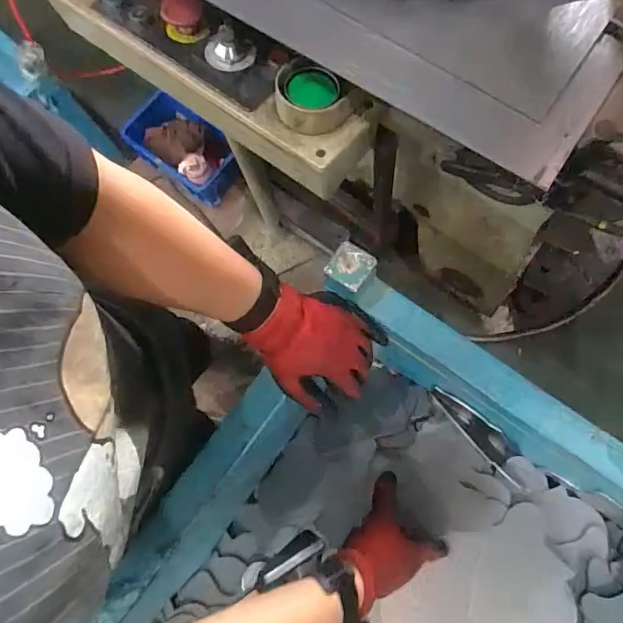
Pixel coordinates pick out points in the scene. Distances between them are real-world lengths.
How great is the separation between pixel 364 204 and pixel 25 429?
3.824ft

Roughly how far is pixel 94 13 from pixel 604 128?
693 mm

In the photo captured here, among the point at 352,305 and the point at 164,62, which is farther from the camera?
the point at 164,62

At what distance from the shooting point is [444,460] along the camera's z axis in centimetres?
61.0

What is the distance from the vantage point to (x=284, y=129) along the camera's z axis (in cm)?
59.5

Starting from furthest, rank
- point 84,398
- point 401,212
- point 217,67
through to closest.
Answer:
point 401,212 > point 217,67 > point 84,398

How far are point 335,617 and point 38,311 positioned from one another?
0.338 m

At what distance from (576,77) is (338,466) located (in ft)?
1.865

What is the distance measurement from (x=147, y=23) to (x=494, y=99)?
495 millimetres

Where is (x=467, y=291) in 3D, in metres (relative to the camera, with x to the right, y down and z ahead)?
(0.425, -0.056, 1.217)

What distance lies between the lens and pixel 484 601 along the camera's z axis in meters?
0.539

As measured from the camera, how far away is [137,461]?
1.137 feet

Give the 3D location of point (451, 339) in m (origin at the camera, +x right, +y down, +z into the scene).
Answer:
(0.149, 0.029, 0.477)

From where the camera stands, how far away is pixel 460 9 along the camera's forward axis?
563 millimetres

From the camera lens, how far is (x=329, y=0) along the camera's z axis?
569 millimetres

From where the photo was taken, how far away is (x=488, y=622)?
21.04 inches

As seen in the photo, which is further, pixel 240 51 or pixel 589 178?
pixel 240 51

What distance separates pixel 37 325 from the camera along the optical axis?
0.240 metres

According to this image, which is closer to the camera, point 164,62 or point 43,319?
point 43,319

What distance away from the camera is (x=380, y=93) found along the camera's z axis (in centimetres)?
52.2

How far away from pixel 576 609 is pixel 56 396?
23.51 inches

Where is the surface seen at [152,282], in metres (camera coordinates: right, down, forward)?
(-0.111, -0.021, 0.337)

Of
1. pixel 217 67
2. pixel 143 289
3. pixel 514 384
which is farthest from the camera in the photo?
pixel 217 67
